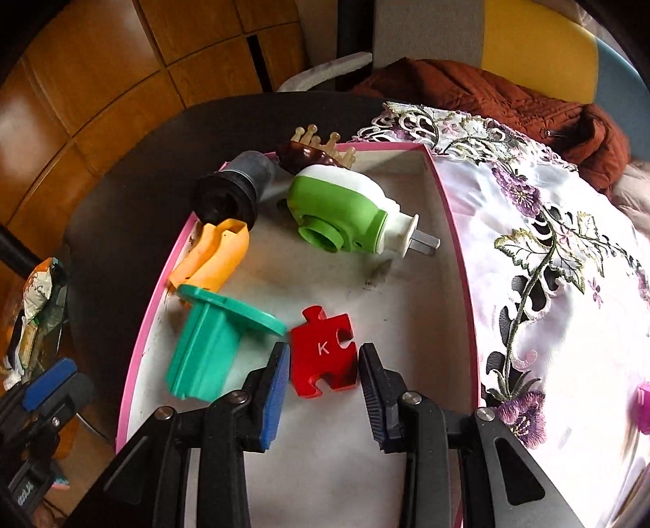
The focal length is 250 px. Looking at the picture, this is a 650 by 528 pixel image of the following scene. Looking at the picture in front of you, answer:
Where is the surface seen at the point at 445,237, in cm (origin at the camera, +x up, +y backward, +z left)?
(1.7, -14.0, -7.3)

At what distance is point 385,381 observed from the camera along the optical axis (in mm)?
86

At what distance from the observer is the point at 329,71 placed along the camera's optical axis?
21.69 inches

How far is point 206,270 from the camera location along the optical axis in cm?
14.9

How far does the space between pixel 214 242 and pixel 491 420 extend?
18.2 centimetres

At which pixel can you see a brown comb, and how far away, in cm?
(309, 156), 14.9 cm

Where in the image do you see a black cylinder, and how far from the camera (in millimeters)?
(231, 191), 170 millimeters

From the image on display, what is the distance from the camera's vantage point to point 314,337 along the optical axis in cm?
12.3

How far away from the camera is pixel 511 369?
11.2 centimetres

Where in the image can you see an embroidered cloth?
(549, 251)

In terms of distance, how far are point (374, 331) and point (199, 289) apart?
0.099 m

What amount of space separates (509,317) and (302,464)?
0.153 m

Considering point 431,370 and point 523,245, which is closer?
point 431,370

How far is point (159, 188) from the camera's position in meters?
0.289

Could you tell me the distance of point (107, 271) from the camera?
0.722ft

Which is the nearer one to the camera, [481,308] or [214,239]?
[481,308]

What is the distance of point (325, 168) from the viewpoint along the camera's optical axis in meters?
0.138

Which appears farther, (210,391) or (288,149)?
(288,149)

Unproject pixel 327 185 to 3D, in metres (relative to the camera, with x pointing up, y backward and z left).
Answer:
(0.042, -0.131, -0.002)

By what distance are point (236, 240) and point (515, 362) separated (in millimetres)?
202
